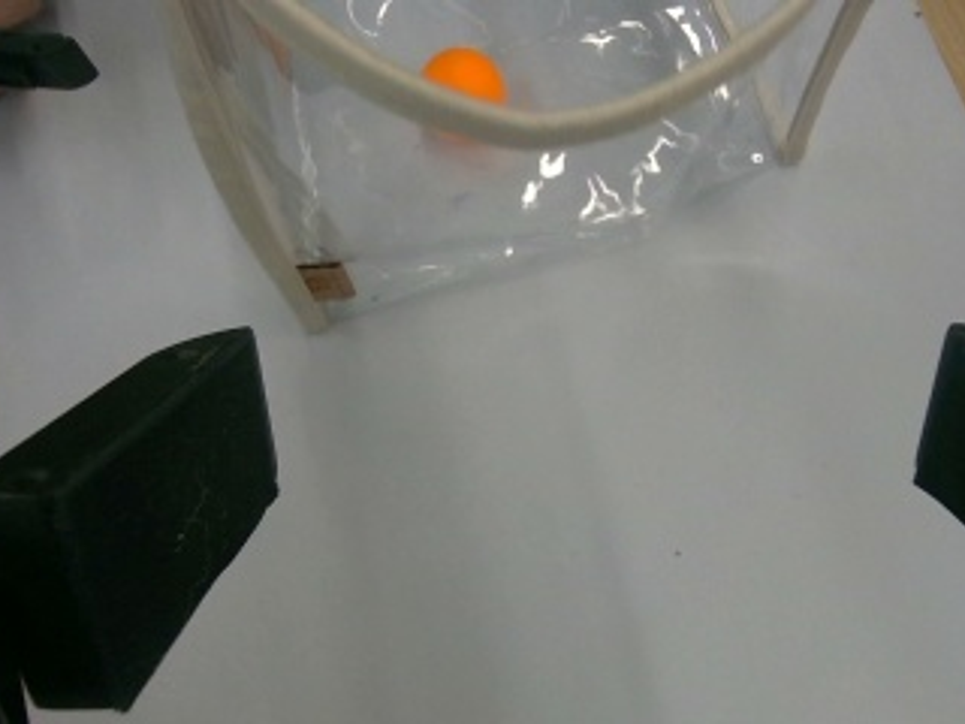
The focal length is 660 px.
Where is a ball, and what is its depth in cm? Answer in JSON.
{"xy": [465, 73], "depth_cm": 30.1}
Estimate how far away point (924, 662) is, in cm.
27.9
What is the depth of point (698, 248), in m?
0.31
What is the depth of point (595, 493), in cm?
29.5
